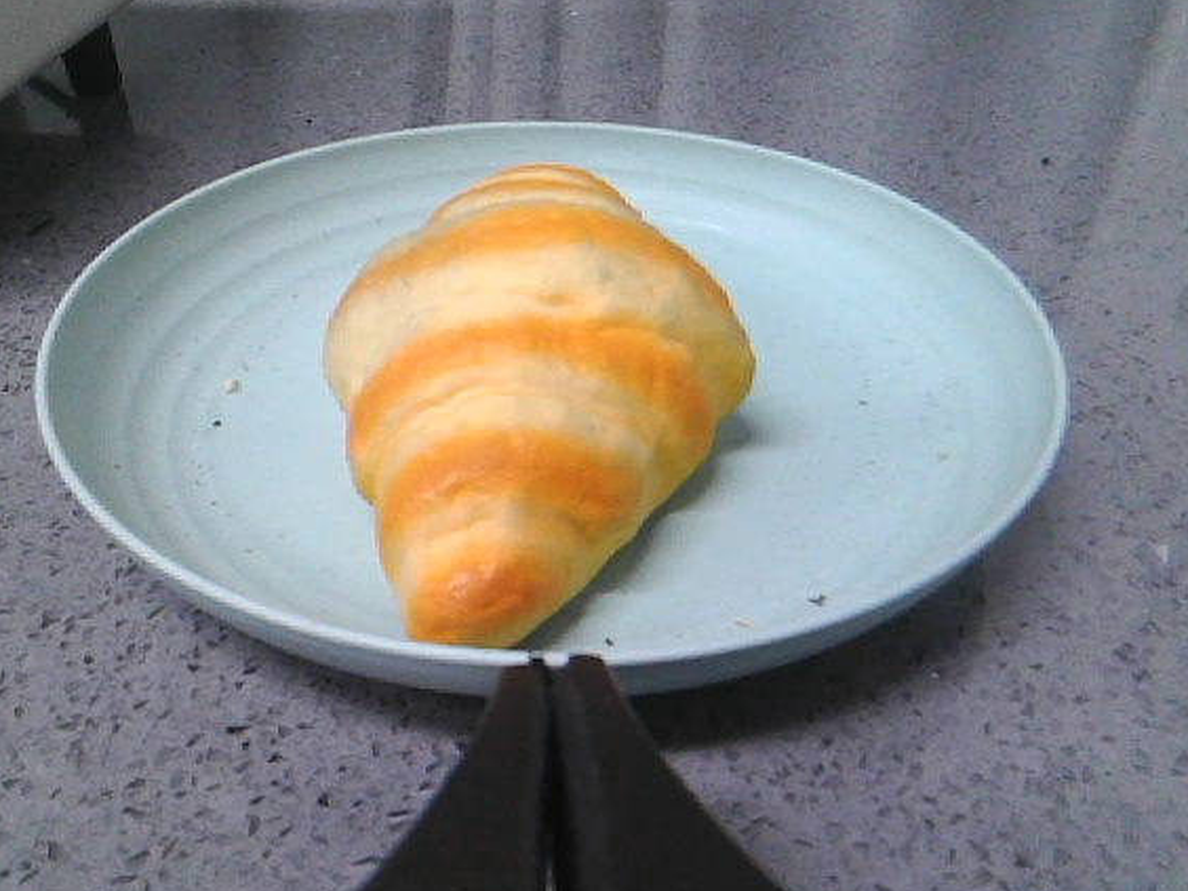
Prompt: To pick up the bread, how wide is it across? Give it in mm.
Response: 76 mm

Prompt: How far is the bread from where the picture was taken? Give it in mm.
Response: 175 mm

